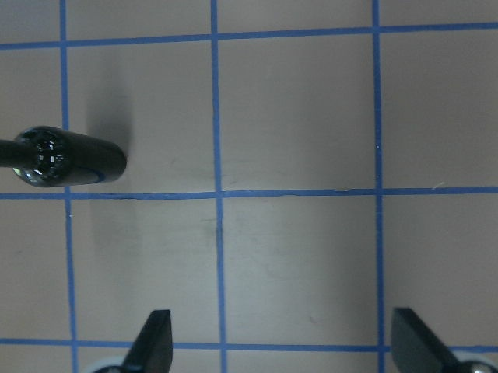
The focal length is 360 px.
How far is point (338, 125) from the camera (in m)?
0.538
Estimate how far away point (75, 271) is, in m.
0.573
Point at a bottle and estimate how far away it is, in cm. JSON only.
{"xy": [47, 155], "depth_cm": 39.8}
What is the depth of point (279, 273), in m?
0.551
